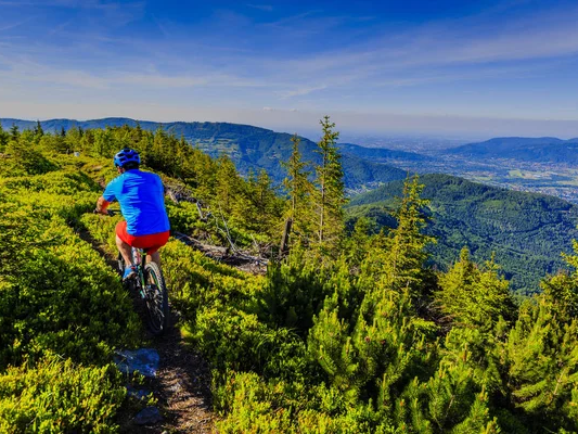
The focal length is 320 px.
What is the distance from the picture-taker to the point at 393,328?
16.8 feet

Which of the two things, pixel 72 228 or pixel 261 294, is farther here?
pixel 72 228

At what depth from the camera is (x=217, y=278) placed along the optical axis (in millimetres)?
8967

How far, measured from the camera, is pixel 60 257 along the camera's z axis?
25.0ft

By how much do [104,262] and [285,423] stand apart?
21.0 feet

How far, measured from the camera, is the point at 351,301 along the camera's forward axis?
23.3ft

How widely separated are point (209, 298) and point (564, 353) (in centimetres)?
854

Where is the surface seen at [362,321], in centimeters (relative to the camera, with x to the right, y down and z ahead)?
(123, 175, 533)

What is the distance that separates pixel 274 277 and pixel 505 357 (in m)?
5.43

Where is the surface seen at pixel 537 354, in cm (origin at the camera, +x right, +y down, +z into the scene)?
(499, 276, 645)

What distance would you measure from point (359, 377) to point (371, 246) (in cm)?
2886

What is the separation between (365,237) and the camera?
40.6 m

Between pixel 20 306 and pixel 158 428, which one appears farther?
pixel 20 306

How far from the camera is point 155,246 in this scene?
235 inches

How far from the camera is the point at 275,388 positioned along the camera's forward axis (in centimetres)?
494

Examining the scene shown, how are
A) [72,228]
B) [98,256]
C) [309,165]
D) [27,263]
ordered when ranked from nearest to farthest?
[27,263], [98,256], [72,228], [309,165]

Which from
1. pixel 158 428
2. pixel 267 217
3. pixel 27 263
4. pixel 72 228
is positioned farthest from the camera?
pixel 267 217

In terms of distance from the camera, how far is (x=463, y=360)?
14.2ft

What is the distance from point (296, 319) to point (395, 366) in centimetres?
250

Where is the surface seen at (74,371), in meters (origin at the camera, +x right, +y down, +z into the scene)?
(-2.94, 2.12, 4.31)

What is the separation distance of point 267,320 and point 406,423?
10.9 ft

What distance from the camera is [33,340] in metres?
4.81
